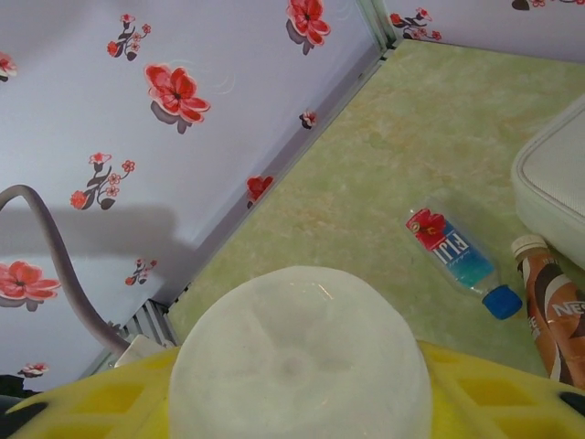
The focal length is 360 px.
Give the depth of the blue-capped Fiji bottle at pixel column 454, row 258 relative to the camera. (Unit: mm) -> 389
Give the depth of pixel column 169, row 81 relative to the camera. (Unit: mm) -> 565
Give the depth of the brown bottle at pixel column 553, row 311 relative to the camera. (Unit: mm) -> 315
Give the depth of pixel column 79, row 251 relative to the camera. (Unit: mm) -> 610
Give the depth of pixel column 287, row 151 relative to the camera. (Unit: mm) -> 752
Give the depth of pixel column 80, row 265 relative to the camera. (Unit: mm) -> 622
